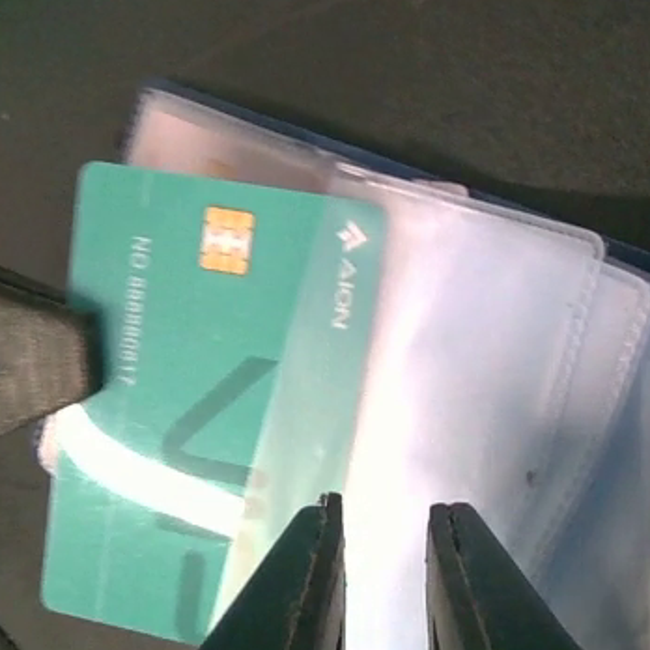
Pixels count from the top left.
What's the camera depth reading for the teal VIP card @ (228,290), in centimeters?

12.7 centimetres.

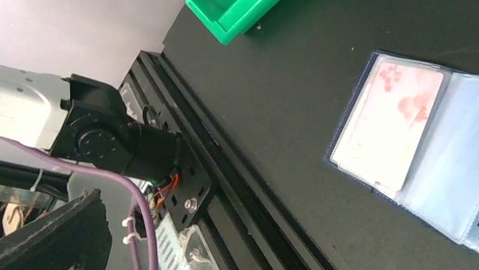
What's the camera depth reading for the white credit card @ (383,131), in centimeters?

28.8 centimetres.

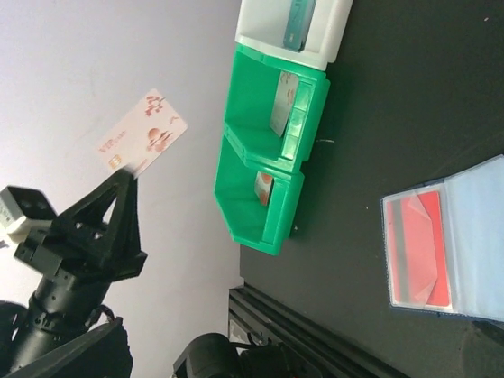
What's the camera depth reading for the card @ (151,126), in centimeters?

32.9 centimetres.

